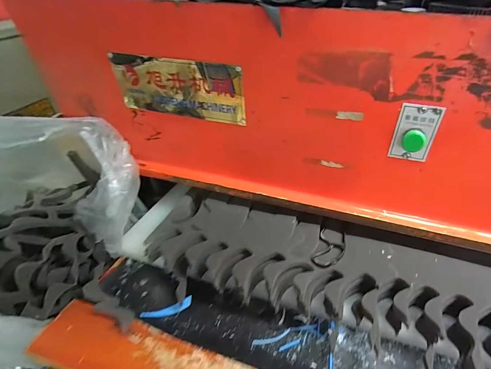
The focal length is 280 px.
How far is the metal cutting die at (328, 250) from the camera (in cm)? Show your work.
Edge pixels: (335, 230), (323, 268)
Physical size ≈ 8.3 cm
Size in pixels = √((335 − 323)² + (268 − 230)²) = 40 px
Distance = focal length × physical size ÷ size in pixels = 280 × 8.3 ÷ 40 = 58.1 cm
